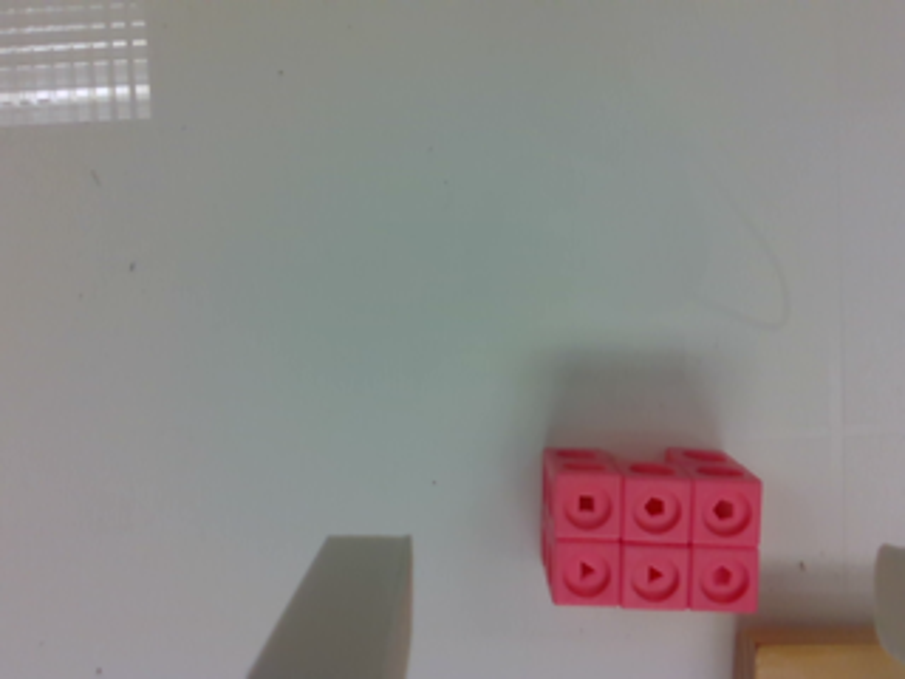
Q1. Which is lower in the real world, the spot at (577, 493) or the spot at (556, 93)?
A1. The spot at (556, 93) is lower.

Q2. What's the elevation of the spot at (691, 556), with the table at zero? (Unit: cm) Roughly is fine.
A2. Its height is 4 cm.

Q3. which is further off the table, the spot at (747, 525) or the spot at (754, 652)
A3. It's the spot at (747, 525).

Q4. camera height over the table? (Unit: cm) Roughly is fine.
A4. It's 28 cm up.

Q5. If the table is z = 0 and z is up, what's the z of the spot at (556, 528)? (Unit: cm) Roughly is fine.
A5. It's 4 cm up.

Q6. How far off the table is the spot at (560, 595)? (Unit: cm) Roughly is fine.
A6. Its height is 4 cm.

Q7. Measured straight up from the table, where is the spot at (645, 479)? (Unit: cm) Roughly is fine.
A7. Its height is 4 cm.

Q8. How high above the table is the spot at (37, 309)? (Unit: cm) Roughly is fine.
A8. It's 0 cm up.

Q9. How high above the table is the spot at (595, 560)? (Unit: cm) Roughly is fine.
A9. It's 4 cm up.

